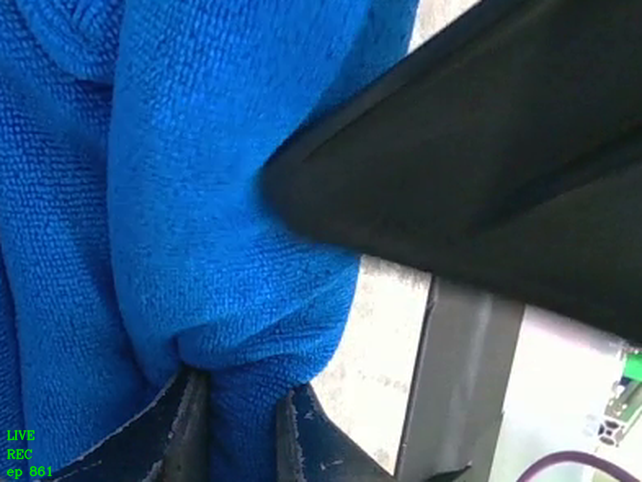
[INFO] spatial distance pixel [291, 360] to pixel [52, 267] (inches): 2
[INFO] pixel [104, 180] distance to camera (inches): 4
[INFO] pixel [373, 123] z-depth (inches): 4
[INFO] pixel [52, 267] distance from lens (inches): 4
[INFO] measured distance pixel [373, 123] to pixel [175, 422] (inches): 2
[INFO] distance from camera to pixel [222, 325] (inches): 4
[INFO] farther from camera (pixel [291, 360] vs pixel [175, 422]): pixel [291, 360]
